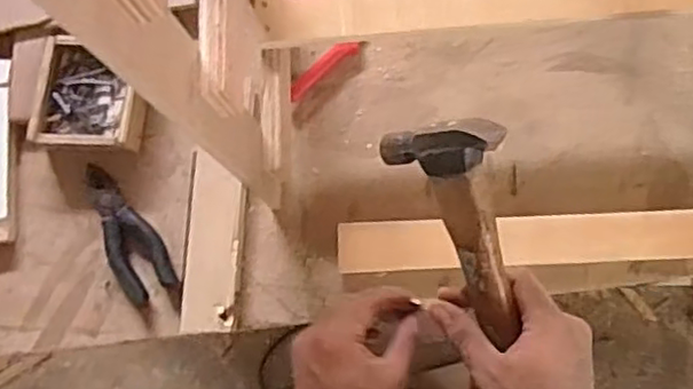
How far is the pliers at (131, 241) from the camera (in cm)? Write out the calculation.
Edges: (89, 163), (148, 311)
True span parallel to the image plane ≈ 15.0 cm
Span in pixels = sqrt((148 - 89)^2 + (311 - 163)^2) = 159 px
Focal length ≈ 710 px
Depth = focal length * true span / span in pixels = 710 * 15.0 / 159 = 67.0 cm
